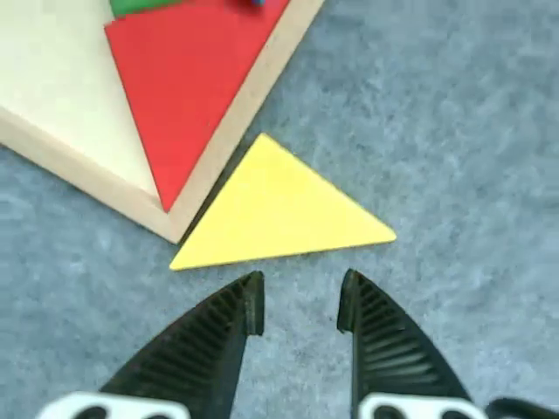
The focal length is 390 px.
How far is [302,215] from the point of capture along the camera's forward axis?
16.0 cm

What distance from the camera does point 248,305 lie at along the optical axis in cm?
11.4

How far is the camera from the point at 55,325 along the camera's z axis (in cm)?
18.5

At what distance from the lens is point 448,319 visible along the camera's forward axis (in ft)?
0.602

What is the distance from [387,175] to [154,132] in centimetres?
9.3

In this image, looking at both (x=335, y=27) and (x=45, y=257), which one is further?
(x=45, y=257)

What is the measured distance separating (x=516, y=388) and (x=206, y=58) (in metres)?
0.208

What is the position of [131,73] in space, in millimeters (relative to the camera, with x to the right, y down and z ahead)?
(-56, -48, 140)

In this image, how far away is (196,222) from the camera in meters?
0.167

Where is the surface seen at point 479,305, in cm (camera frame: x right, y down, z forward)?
(8.6, 4.4, 18.1)

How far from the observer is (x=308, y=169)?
6.09 inches

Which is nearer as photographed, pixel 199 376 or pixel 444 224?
pixel 199 376

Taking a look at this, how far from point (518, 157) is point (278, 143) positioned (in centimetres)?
9.7

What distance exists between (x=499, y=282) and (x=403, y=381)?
11.7 centimetres

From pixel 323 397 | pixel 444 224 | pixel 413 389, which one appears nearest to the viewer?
pixel 413 389

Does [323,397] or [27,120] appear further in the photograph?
[323,397]

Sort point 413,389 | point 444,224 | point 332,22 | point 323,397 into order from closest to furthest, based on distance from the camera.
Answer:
point 413,389 < point 332,22 < point 444,224 < point 323,397

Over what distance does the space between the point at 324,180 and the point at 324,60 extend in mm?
45

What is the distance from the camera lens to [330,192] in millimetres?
157

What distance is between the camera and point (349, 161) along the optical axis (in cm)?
16.0

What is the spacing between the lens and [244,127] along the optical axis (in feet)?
0.481

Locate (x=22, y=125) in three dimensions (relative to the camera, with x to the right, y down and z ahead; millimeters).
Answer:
(-101, -32, 149)

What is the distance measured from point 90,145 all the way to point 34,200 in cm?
3.7
